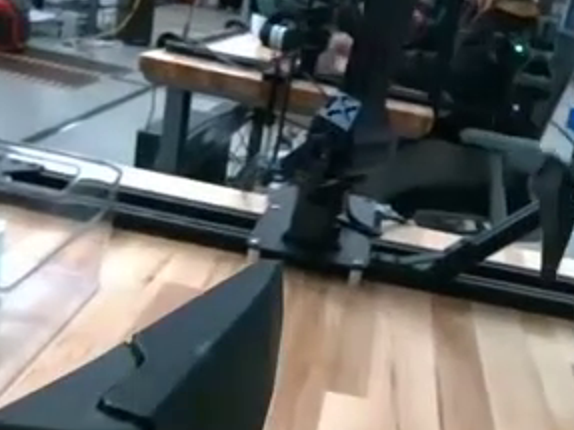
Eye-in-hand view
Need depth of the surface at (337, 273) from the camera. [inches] 27.4 in
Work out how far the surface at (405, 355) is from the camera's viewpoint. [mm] 577 mm
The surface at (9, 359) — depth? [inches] 19.5 in
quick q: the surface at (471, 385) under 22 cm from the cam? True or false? false
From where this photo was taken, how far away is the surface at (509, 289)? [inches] 27.1 in
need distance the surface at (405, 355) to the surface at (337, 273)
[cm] 14.5 cm
